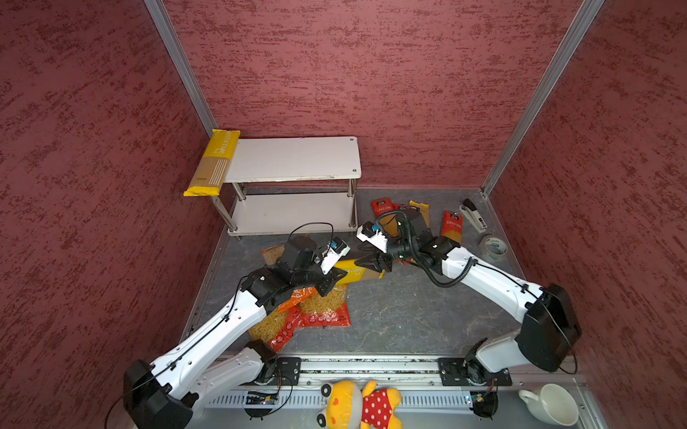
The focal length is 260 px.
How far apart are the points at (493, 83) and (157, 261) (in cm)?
120.6
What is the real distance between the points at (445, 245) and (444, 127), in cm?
60.4
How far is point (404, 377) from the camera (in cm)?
75.0
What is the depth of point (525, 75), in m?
0.868
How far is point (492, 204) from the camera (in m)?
1.244
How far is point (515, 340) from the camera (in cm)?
50.3
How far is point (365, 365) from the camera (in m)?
0.775
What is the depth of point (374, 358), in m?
0.790
